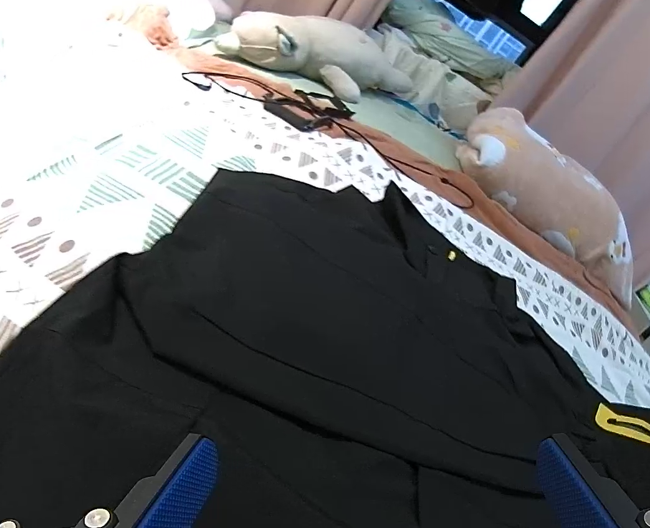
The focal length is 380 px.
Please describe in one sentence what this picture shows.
A black garment is spread out on a patterned bed, with plush items and a dark cable lying behind it and parts of a gripper with blue pads visible at the bottom edge.
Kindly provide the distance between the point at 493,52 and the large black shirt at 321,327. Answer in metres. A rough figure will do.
1.69
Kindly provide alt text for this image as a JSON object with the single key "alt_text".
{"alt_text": "A black garment laid across a bed with patterned bedding, with plush items in the background and two blue gripper pads in the foreground."}
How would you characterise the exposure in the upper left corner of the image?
Overexposed and washed out.
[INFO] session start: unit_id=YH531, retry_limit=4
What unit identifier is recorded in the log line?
The recorded unit identifier is YH531.
